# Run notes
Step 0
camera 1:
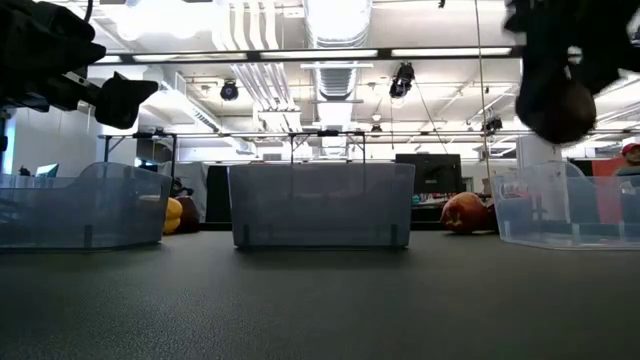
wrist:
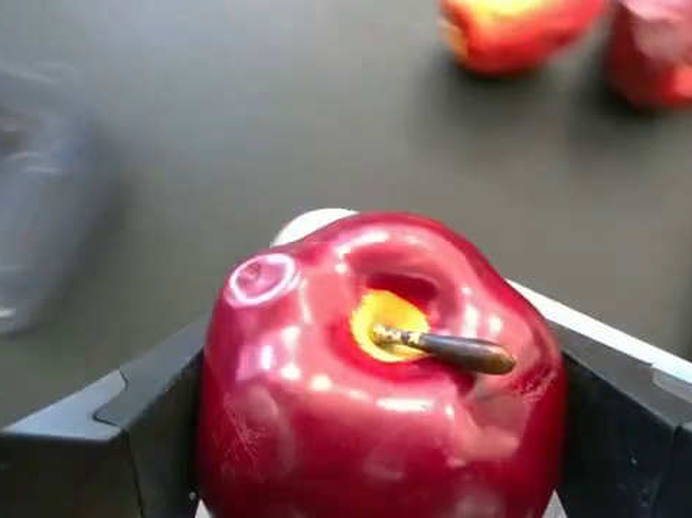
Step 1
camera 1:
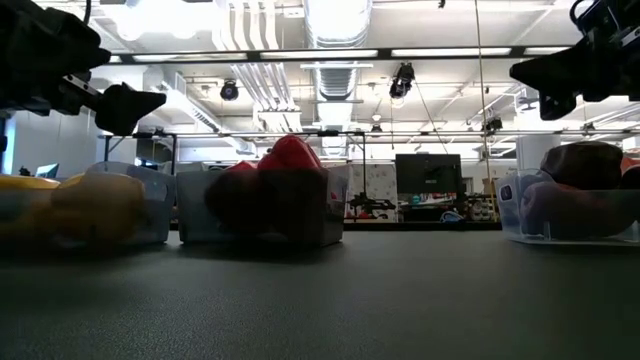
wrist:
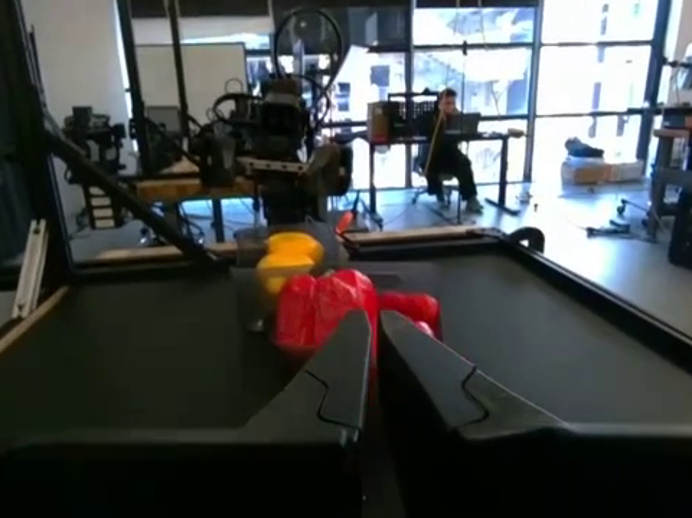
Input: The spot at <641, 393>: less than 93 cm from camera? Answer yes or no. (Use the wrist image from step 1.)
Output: Yes
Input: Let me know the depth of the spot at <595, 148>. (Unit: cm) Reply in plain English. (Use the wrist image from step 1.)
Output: The spot at <595, 148> sits 386 cm from the camera.
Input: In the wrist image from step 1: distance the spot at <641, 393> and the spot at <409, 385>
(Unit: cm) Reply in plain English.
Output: A straight line from the spot at <641, 393> to the spot at <409, 385> would be 46 cm long.
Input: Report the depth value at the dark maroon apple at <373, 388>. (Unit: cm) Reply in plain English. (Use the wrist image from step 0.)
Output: The distance between the lens and the dark maroon apple at <373, 388> is 7 cm.
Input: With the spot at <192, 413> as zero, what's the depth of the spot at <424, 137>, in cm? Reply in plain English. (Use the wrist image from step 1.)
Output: The distance from the camera to the spot at <424, 137> exceeds that to the spot at <192, 413> by 302 cm.
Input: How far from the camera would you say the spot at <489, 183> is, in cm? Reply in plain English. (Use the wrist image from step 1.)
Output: Seen from the camera, the spot at <489, 183> lies at a depth of 381 cm.
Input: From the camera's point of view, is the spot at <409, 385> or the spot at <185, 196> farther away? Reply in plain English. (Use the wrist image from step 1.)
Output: Given the spot at <185, 196> and the spot at <409, 385>, the farther one from the lens is the spot at <185, 196>.
